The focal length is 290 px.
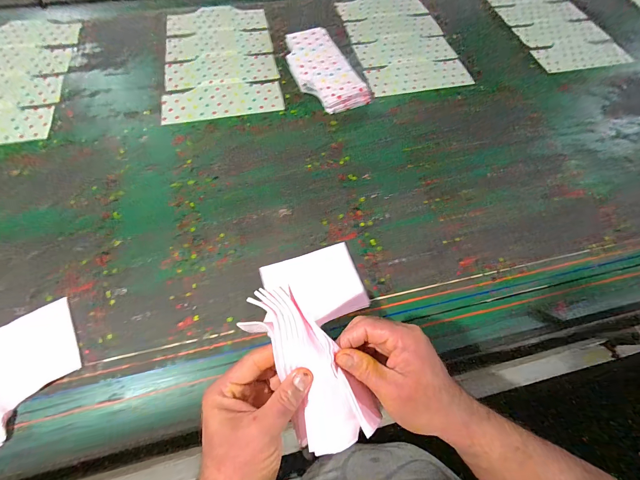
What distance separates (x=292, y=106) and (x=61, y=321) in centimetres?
63.2

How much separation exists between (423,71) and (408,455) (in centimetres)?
90.2

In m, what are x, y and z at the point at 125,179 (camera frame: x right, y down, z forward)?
(-0.403, -0.126, 0.599)

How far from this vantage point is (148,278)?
1.659 ft

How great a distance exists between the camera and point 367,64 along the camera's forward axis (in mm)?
837

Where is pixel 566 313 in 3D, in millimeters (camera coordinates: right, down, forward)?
(450, 134, 527)

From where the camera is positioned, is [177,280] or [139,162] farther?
[139,162]

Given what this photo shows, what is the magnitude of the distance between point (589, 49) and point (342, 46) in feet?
2.803

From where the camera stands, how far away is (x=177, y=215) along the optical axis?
56.3cm

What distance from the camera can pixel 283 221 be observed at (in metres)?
0.572

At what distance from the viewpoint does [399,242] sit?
56.2cm

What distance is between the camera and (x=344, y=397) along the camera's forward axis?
0.874 feet

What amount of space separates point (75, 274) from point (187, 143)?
1.133 feet

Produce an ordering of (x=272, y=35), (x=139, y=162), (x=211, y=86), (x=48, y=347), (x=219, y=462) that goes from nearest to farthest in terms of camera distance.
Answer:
(x=219, y=462), (x=48, y=347), (x=139, y=162), (x=211, y=86), (x=272, y=35)

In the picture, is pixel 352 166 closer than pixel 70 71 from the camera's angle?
Yes

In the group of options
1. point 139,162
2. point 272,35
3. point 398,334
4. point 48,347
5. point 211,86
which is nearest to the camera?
point 398,334

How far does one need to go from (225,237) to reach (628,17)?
1.640 metres

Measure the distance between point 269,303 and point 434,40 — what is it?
1.024 metres

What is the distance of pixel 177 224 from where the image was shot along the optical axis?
1.815 feet

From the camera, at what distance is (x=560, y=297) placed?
0.522 meters

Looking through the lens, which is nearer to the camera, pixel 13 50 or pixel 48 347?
pixel 48 347

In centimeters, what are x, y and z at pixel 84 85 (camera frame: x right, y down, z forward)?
(-60.0, -39.3, 73.5)

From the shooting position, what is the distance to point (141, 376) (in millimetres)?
432
